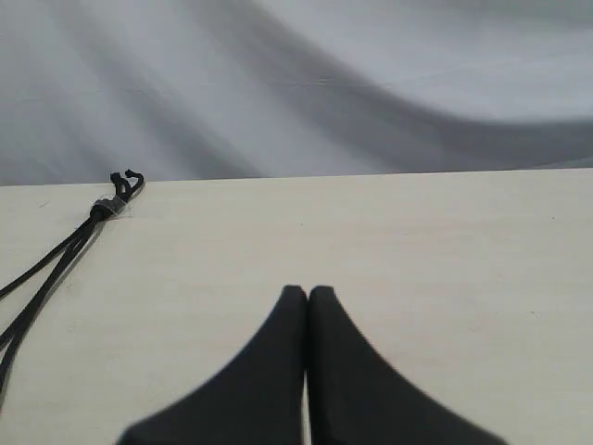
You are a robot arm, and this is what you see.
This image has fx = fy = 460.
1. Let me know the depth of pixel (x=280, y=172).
1.043 m
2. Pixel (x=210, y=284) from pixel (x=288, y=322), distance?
0.400 m
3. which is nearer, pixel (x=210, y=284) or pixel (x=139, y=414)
pixel (x=139, y=414)
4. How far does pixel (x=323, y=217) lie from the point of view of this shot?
0.595 m
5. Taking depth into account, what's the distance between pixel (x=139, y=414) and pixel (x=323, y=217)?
0.327 m
